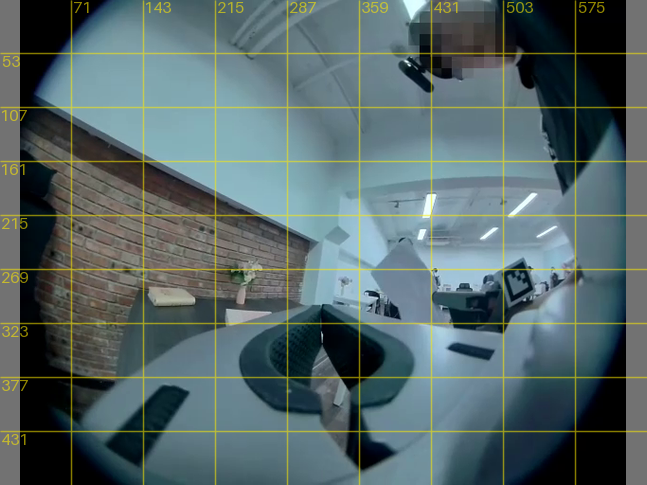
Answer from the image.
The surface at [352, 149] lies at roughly six feet from the camera.
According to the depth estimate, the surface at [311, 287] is five feet from the camera.
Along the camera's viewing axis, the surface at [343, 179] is six feet out.
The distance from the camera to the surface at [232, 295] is three feet.
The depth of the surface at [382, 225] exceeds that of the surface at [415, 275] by fourteen feet.
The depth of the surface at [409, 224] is fourteen feet.
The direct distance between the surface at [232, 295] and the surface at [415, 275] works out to four feet.
